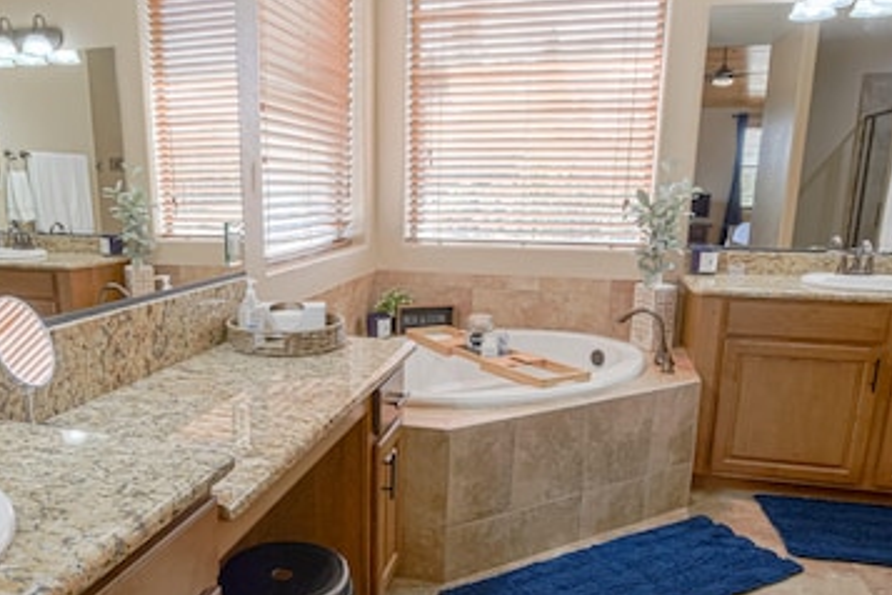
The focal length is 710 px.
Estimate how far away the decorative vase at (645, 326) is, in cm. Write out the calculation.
Edges: (655, 284), (650, 354)
Actual span ≈ 30.0 cm
Apparent span = √((655 - 650)² + (354 - 284)²) = 70 px
Distance from the camera = focal length · actual span / apparent span = 710 · 30.0 / 70 = 304.3 cm
